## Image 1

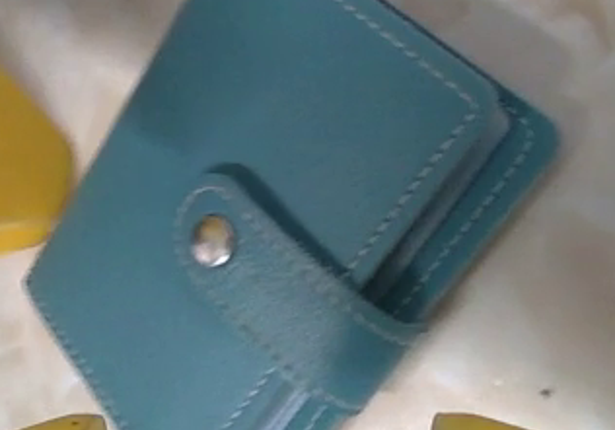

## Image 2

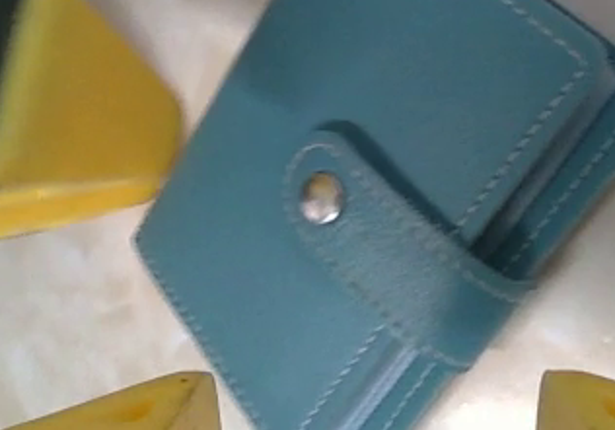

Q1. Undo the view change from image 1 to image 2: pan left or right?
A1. right

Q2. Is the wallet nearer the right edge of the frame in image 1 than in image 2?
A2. no

